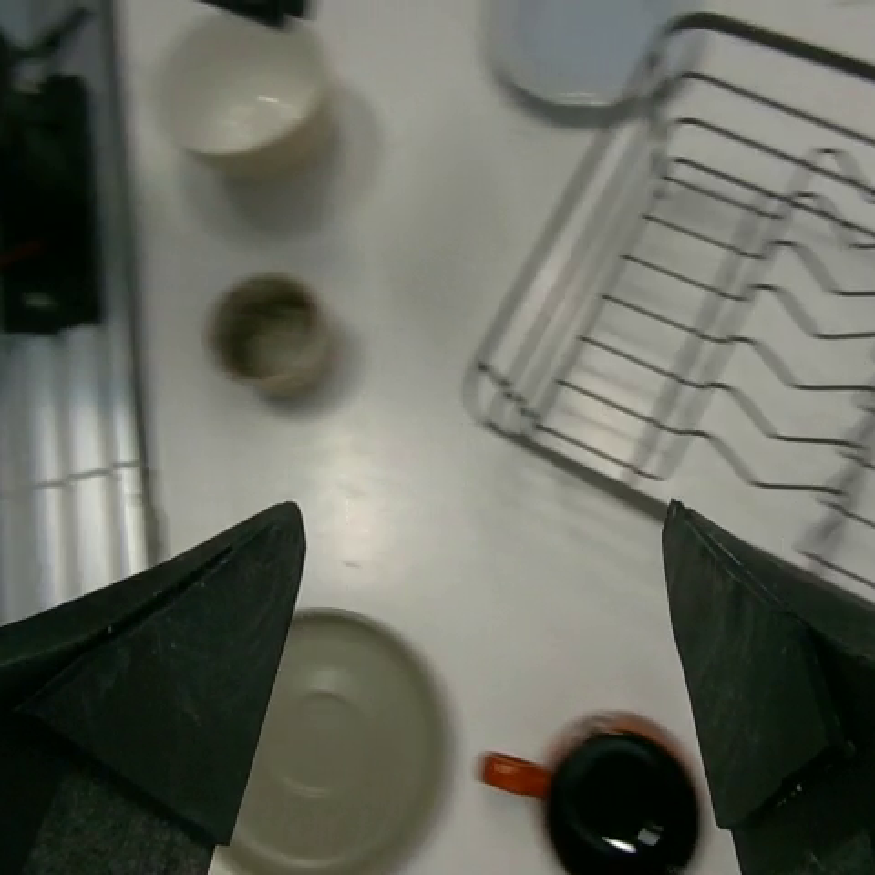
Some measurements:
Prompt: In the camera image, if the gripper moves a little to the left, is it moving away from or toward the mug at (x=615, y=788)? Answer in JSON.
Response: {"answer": "away from"}

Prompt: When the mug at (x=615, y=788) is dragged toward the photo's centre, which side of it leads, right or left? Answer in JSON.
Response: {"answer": "left"}

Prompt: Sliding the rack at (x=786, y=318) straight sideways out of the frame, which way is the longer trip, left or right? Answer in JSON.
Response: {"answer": "left"}

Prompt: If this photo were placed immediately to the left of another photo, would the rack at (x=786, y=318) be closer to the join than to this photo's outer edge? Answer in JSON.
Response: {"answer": "yes"}

